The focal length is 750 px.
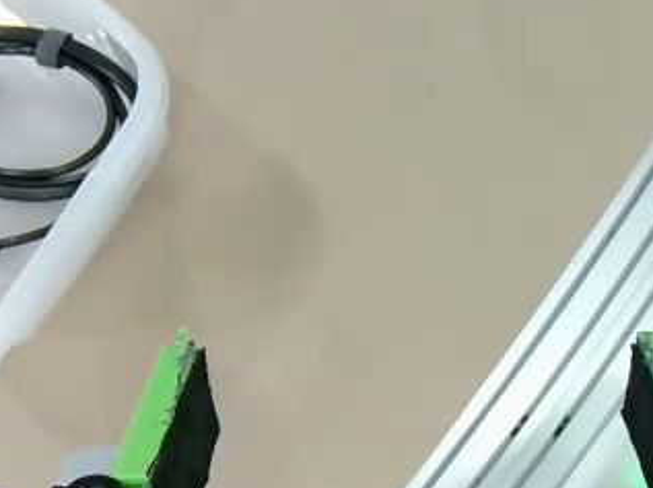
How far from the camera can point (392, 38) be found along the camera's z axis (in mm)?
445

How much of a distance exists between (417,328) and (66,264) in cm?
20.0

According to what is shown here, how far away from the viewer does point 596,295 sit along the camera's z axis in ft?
1.90

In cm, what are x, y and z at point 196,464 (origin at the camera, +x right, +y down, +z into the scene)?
(-2.4, 4.0, 13.2)

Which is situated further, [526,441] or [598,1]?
[526,441]

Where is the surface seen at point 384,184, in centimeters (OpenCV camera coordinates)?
(3.4, -3.5, 44.0)

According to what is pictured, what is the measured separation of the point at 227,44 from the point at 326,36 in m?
0.06

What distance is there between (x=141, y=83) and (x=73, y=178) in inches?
4.20

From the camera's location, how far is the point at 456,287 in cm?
43.6

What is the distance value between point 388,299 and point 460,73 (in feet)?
0.47

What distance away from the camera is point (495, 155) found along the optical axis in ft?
1.44

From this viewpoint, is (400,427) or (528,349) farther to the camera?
(528,349)

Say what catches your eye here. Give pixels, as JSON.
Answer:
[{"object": "binned cable", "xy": [44, 46]}]

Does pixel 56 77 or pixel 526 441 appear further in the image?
pixel 526 441

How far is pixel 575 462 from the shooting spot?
1.883 ft

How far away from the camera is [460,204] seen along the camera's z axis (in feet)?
1.44

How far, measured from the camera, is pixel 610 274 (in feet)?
1.90

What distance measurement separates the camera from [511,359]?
579 mm
